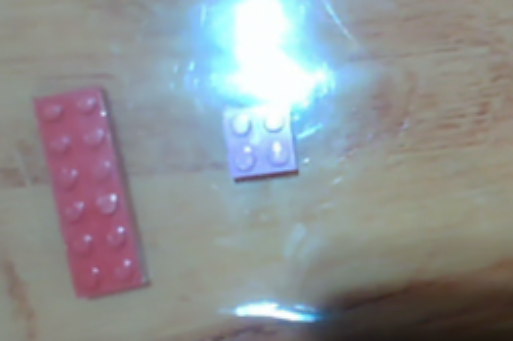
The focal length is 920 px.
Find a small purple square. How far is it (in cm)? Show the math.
Pixel: (256, 125)
Opposite edges: (255, 107), (264, 176)
Size in the image = √((264 - 255)² + (176 - 107)²) = 70 px
True size ≈ 1.7 cm
Depth = focal length · true size / size in the image = 920 · 1.7 / 70 = 22.3 cm
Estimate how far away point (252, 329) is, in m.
0.228
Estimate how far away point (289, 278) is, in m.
0.227
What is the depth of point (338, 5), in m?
0.226
